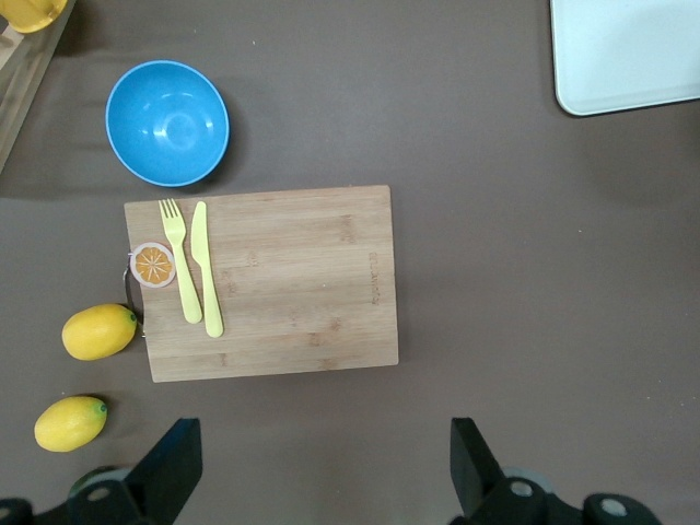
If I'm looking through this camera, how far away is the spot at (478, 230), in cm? 55
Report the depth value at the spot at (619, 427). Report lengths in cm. 61
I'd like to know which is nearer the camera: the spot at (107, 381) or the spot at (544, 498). spot at (544, 498)
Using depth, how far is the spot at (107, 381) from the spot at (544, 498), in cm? 61
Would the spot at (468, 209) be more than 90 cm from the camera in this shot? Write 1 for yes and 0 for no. 0
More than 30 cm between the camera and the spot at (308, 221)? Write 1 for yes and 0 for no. 1
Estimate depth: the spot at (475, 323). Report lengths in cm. 57
